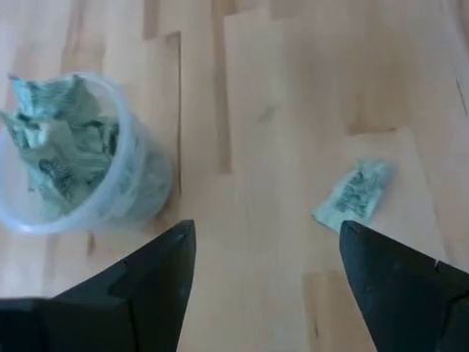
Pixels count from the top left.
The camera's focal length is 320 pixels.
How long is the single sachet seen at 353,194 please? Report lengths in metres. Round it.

about 0.06 metres

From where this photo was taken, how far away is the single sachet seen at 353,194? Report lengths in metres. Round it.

about 0.21 metres

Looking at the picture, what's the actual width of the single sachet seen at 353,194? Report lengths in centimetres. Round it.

about 3 centimetres

